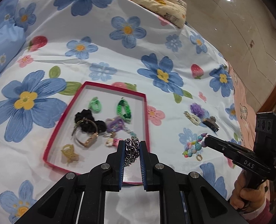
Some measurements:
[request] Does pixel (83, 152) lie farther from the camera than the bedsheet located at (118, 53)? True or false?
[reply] false
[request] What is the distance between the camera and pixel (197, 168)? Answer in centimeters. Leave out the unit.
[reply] 26.7
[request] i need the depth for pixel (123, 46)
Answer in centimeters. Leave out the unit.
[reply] 47.8
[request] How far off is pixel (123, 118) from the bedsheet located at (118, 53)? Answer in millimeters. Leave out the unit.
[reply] 348
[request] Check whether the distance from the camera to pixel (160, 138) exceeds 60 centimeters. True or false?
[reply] false
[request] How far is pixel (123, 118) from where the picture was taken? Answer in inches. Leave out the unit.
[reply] 12.2
